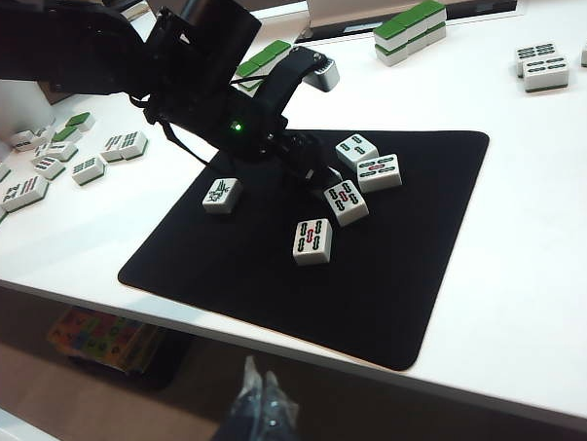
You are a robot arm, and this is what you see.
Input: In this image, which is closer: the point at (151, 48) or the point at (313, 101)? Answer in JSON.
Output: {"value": "point at (151, 48)"}
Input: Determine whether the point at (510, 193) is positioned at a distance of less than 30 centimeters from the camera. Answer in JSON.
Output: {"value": false}
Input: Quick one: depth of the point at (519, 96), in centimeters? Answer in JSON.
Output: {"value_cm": 50.8}
